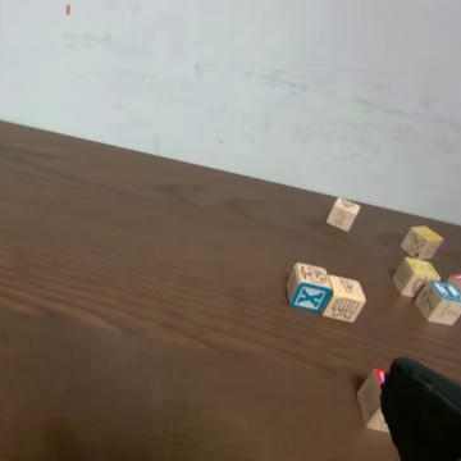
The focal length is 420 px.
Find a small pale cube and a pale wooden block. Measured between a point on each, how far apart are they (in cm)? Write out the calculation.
Small pale cube: pixel (423, 241), depth ≈ 50.4 cm
Pale wooden block: pixel (346, 302), depth ≈ 37.2 cm
Difference across the image ≈ 15.4 cm
Depth difference = 50.4 - 37.2 = 13.2 cm
Distance = √(difference across the image² + depth difference²) = √(15.4² + 13.2²) = 20.3 cm
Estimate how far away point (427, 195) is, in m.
0.61
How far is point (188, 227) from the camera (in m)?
0.47
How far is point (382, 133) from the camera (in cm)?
57.1
